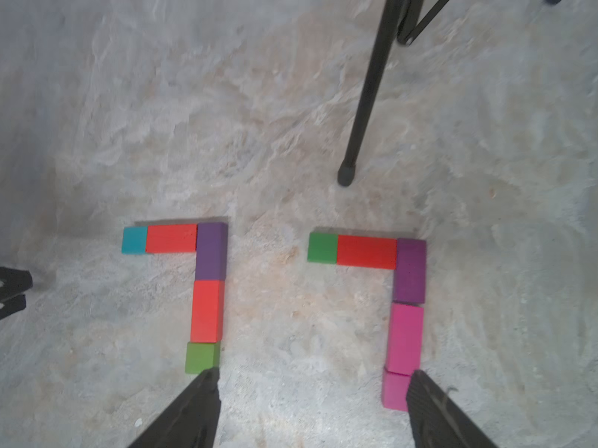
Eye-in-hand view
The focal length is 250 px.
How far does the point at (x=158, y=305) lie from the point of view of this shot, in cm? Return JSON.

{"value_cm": 30}

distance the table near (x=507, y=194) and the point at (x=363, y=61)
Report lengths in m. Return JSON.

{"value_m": 0.22}

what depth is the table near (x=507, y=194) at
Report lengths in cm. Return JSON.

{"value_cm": 26}

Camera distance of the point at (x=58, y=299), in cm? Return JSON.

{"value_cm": 32}

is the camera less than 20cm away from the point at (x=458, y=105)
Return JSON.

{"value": false}

